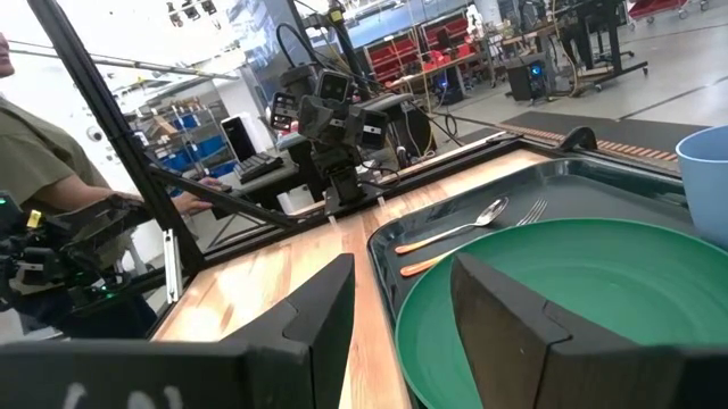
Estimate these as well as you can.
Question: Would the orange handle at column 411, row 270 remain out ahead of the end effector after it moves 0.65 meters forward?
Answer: No.

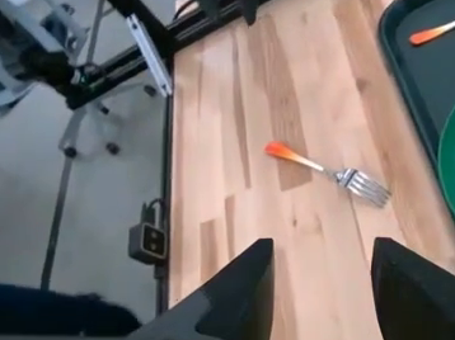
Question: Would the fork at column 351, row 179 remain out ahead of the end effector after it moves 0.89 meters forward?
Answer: No.

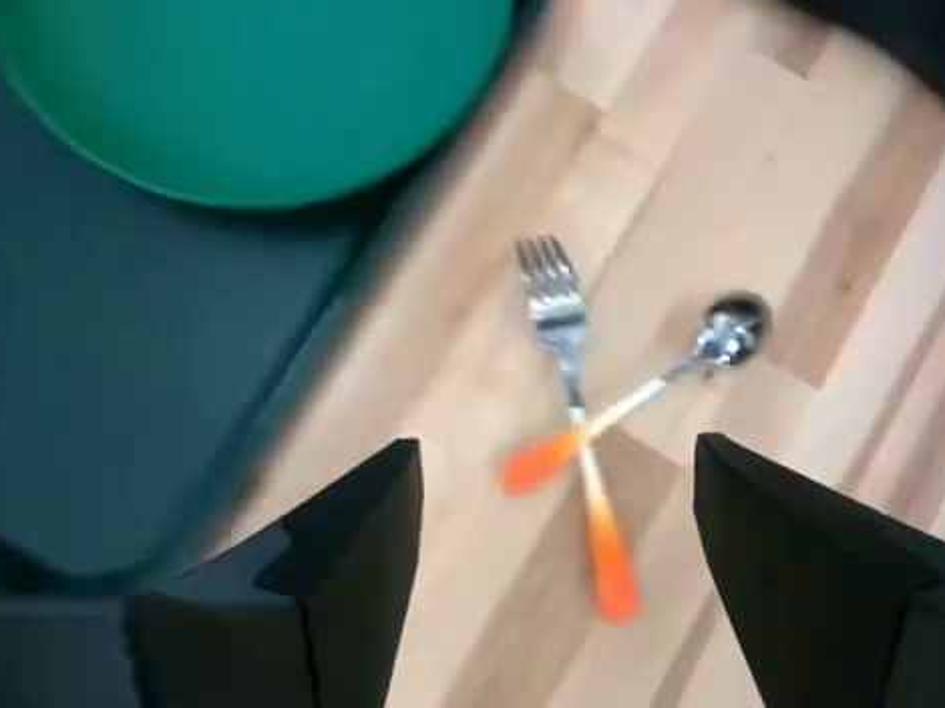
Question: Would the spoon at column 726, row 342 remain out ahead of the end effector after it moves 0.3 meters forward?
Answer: No.

